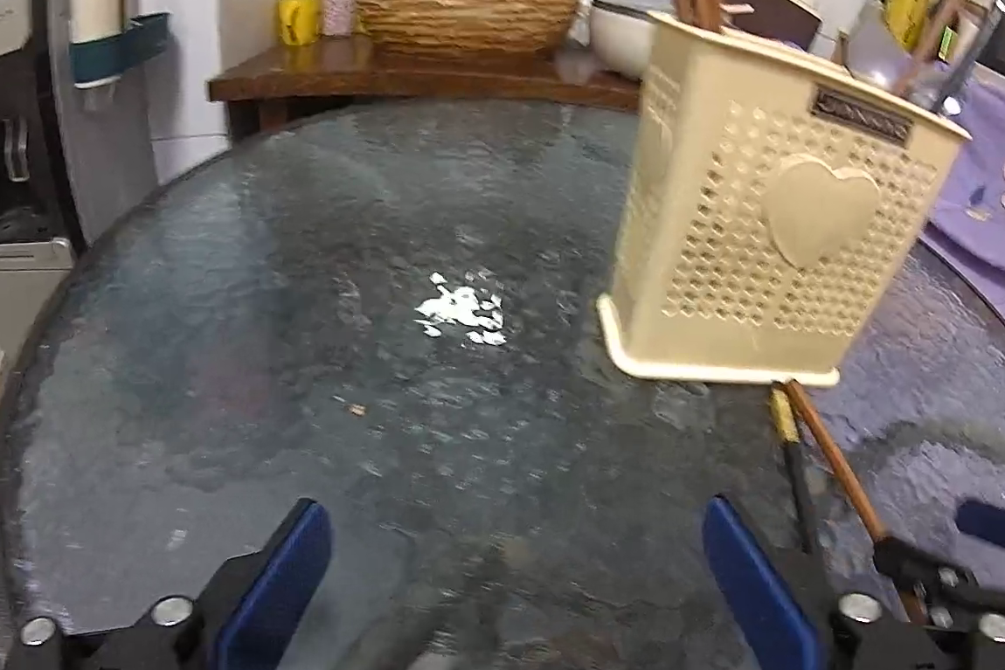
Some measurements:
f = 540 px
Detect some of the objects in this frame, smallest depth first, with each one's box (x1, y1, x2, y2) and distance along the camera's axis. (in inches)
cream plastic utensil holder: [598, 15, 967, 385], 7.1 in
wooden chopstick: [783, 381, 925, 623], 7.9 in

